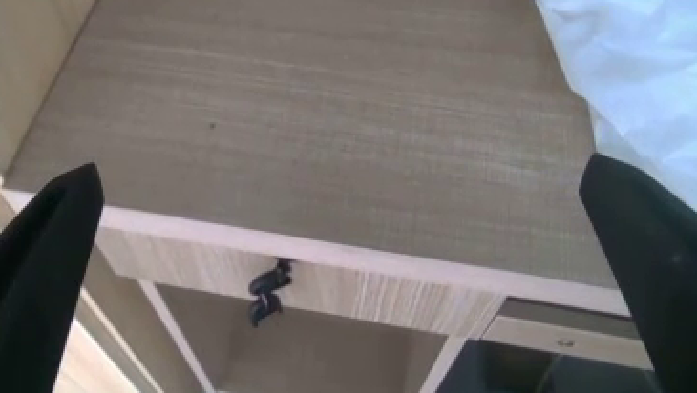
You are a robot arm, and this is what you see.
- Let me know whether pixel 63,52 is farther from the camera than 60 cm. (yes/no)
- No.
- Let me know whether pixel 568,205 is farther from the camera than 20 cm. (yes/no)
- Yes.
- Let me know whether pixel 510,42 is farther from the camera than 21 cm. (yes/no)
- Yes.
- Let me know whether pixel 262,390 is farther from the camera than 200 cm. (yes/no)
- No.
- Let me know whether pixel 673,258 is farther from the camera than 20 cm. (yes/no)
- No.
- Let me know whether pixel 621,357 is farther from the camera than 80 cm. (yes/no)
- No.
